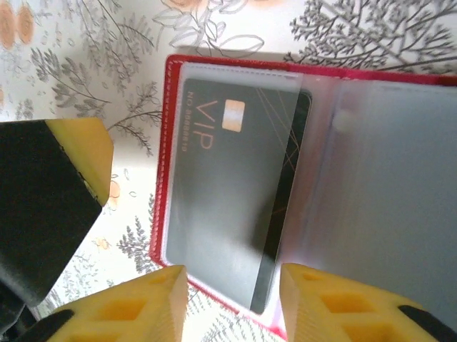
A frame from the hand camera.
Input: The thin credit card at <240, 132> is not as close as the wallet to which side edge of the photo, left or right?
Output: right
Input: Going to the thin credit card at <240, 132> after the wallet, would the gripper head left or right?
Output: left
